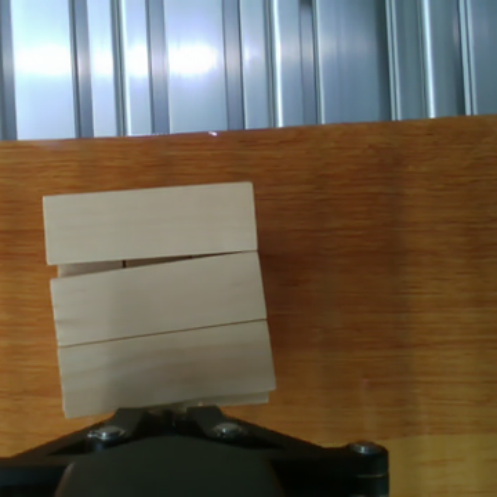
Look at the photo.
Compute the depth of the narrow pale block at (x=149, y=222) in camera coordinates. Roughly is fine. 22 centimeters
What is the maximum extent of the narrow pale block at (x=149, y=222)? Roughly is fine. 7 centimeters
